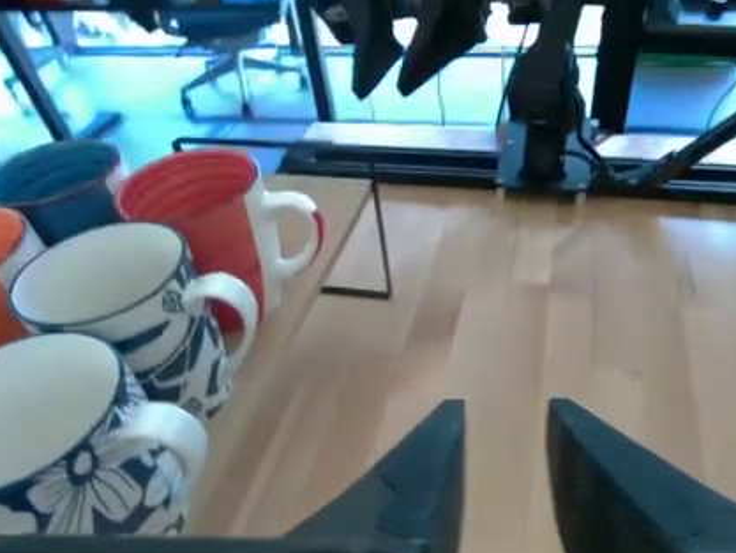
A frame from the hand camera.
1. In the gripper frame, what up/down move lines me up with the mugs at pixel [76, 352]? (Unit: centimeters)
Move 4.4 centimeters down.
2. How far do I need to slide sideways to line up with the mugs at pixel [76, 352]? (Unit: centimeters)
About 17.6 centimeters left.
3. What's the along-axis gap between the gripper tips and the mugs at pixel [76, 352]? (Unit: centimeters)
The mugs at pixel [76, 352]: 13.5 centimeters.
